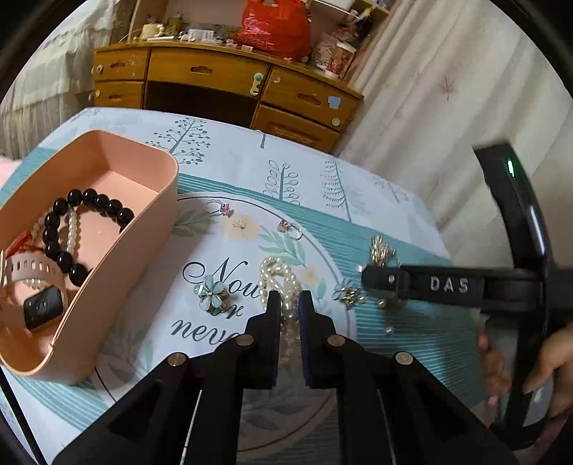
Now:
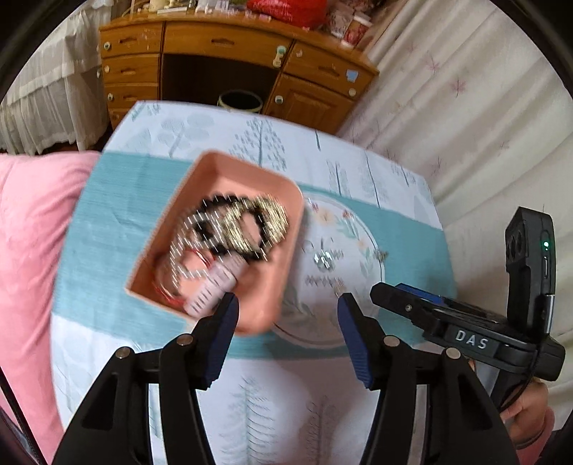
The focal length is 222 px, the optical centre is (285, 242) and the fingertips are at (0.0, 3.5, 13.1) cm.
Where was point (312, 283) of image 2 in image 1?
[185, 335]
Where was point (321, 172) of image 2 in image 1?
[255, 171]
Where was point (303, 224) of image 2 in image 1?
[196, 234]
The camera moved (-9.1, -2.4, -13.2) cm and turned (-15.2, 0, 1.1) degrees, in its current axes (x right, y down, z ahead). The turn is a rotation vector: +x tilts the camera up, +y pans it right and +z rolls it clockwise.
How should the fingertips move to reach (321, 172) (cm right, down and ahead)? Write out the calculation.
Match in image 1: (255, 171)
Lens distortion: small
With the camera's turn undone = (255, 171) rotated by (15.2, 0, -1.1) degrees = (249, 99)
Parallax in y = 99 - 172 = -73 px
Pixels from centre = 99 - 242 = -143 px
Depth = (focal length * move down - pixels from centre * move ahead) / parallax = (222 * (-2.4) - (-143) * (-13.2)) / (-73) = (-532.8 - 1887.6) / (-73) = -2420.4 / (-73) = 33.2 cm
Right of the camera ≈ 5.7 cm
Down from the camera ≈ -10.9 cm
Offset = (right, down, depth) - fingertips = (5.7, -10.9, 33.2) - (0.0, 3.5, 13.1) = (5.7, -14.4, 20.1) cm
Would the fingertips close on that exact spot? no
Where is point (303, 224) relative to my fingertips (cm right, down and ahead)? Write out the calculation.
Match in image 1: (196, 234)
Lens distortion: small
With the camera's turn undone = (196, 234) rotated by (15.2, 0, -1.1) degrees = (191, 175)
Parallax in x = 191 - 303 = -112 px
Pixels from centre = 191 - 285 = -94 px
Depth = (focal length * move right - pixels from centre * move ahead) / parallax = (222 * (-9.1) - (-94) * (-13.2)) / (-112) = (-2020.2 - 1240.8) / (-112) = -3261 / (-112) = 29.1 cm
Right of the camera = (x - centre x) * depth / focal length = (303 - 285) * 29.1 / 222 = 2.4 cm
Down from the camera = (y - centre y) * depth / focal length = (224 - 242) * 29.1 / 222 = -2.4 cm
Offset = (right, down, depth) - fingertips = (2.4, -2.4, 29.1) - (0.0, 3.5, 13.1) = (2.4, -5.9, 16.0) cm
Would the fingertips close on that exact spot? no
